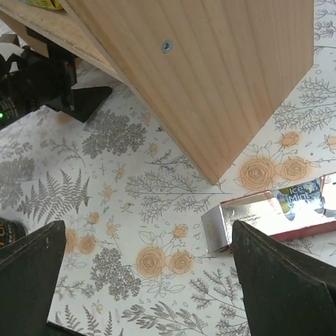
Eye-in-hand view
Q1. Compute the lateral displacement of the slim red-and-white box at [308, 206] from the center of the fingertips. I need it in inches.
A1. 6.0 in to the right

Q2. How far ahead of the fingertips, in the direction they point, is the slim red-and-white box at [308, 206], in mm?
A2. Approximately 99 mm

